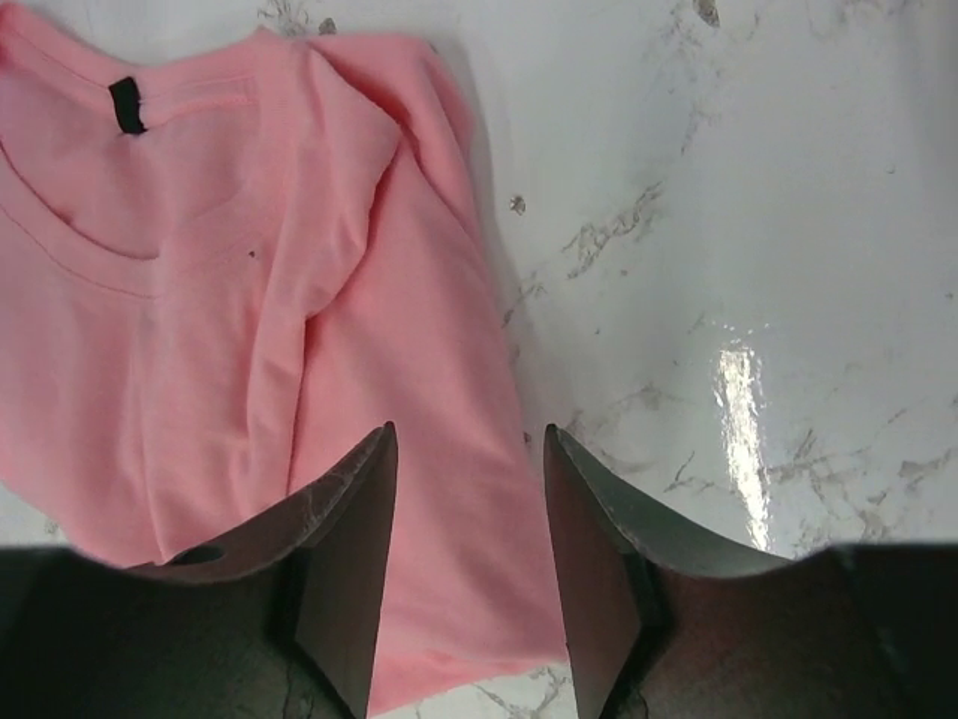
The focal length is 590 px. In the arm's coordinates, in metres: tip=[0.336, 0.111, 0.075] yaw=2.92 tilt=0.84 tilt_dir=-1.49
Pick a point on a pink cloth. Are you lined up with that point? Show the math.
Pink cloth: pixel (247, 283)
Going straight down, the gripper lands at: (504, 420)
Gap right in the image ≈ -0.092 m
Gap up in the image ≈ 0.044 m
Image right, in the arm's axes = (cos(yaw), sin(yaw)) = (cos(2.92), sin(2.92)) = (-0.976, 0.220)
Image up, in the arm's axes = (-sin(yaw), cos(yaw)) = (-0.220, -0.976)
Move = gap right × image right + gap up × image up = -0.092 × (-0.976, 0.220) + 0.044 × (-0.220, -0.976) = (0.080, -0.063) m
Target = tip + move = (0.336, 0.111) + (0.080, -0.063) = (0.416, 0.048) m
Distance to move = √(0.080² + (-0.063)²) = 0.102 m
Lined up (within 0.02 m)? 0.102 ≥ 0.02, so no
